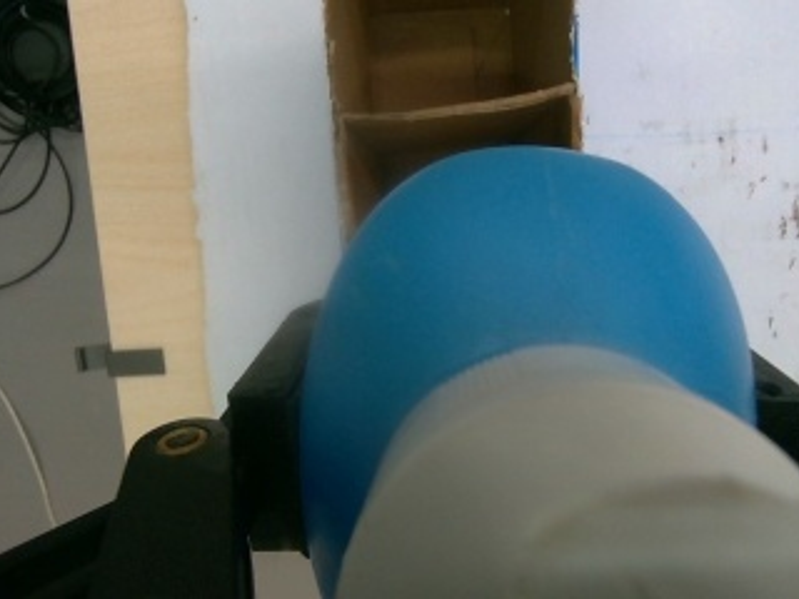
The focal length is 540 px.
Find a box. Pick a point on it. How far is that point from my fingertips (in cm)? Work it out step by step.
Where the fingertips would meet: pixel (485, 336), depth ≈ 11.4 cm
Box: pixel (453, 68), depth ≈ 37.0 cm
Forward = object depth - fingertip depth = 37.0 - 11.4 = 25.6 cm
Right of the fingertips ≈ 0.0 cm
Down from the fingertips ≈ -16.6 cm
Distance = √(forward² + right² + down²) = √(25.6² + 0.0² + (-16.6)²) = 30.5 cm
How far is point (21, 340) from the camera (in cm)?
109.6
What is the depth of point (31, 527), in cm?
115.2
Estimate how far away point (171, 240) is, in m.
0.409
